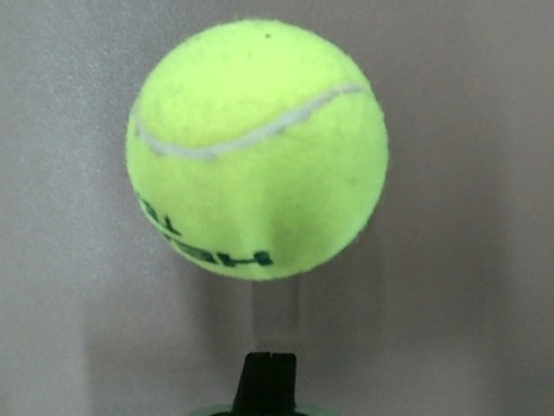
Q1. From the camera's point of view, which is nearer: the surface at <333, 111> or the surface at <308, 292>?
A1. The surface at <333, 111>.

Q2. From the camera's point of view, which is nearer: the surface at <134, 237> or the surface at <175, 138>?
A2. The surface at <175, 138>.

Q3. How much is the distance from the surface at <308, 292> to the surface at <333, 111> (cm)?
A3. 7.9 cm.

